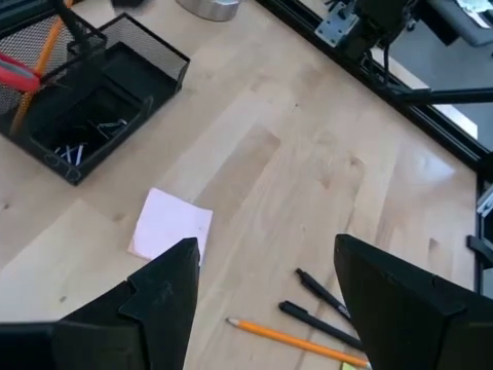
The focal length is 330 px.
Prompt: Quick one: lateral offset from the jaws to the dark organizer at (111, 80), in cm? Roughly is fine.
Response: Left 14 centimeters

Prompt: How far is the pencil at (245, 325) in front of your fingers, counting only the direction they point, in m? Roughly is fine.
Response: Approximately 0.17 meters

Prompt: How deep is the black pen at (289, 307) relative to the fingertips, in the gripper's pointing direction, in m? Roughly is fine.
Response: Approximately 0.20 meters

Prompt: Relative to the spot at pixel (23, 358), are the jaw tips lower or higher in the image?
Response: Higher

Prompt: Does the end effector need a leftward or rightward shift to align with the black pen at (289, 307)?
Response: Right

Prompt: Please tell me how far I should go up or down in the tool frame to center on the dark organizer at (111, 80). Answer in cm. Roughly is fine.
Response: Up 4 centimeters

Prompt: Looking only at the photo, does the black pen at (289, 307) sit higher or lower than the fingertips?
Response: Lower

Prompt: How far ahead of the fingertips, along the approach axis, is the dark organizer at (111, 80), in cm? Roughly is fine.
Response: Approximately 28 centimeters

